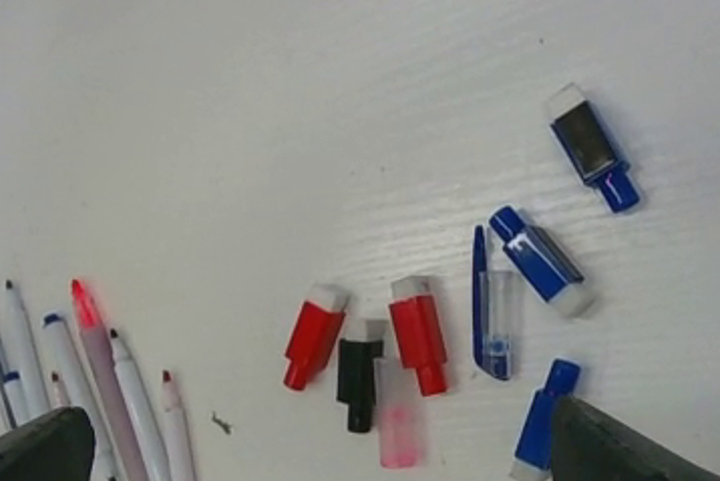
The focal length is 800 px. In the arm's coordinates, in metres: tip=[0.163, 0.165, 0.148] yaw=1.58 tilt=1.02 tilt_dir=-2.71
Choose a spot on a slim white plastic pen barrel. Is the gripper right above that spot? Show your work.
Slim white plastic pen barrel: pixel (173, 415)
Going straight down, the gripper lands at: (552, 383)
Offset right in the picture ≈ -0.165 m
Offset up in the picture ≈ -0.017 m
Picture right, in the arm's axes = (cos(yaw), sin(yaw)) = (cos(1.58), sin(1.58)) = (-0.009, 1.000)
Picture up, in the arm's axes = (-sin(yaw), cos(yaw)) = (-1.000, -0.009)
Move = offset right * picture right + offset up * picture up = -0.165 * (-0.009, 1.000) + (-0.017) * (-1.000, -0.009) = (0.018, -0.165) m
New position = tip + move = (0.163, 0.165) + (0.018, -0.165) = (0.181, 0.000) m
Length of the move = sqrt(0.018^2 + (-0.165)^2) = 0.166 m
Lined up (within 0.02 m)? 0.166 >= 0.02, so no
